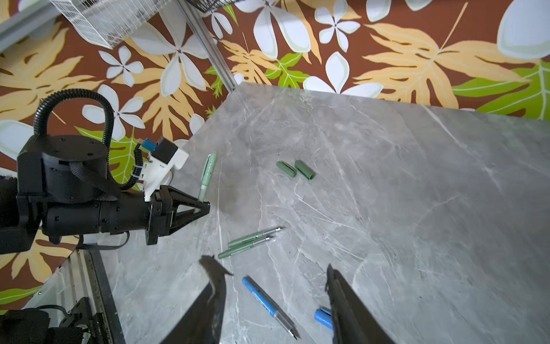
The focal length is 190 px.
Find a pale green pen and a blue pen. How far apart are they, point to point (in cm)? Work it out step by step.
Pale green pen: pixel (260, 234), depth ≈ 38.2 cm
Blue pen: pixel (260, 297), depth ≈ 31.8 cm
Offset across the image ≈ 7.8 cm
Depth offset = 38.2 − 31.8 = 6.4 cm
Total distance = √(offset across the image² + depth offset²) = √(7.8² + 6.4²) = 10.1 cm
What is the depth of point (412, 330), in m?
0.241
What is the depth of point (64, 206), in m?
0.240
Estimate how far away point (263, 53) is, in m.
0.592
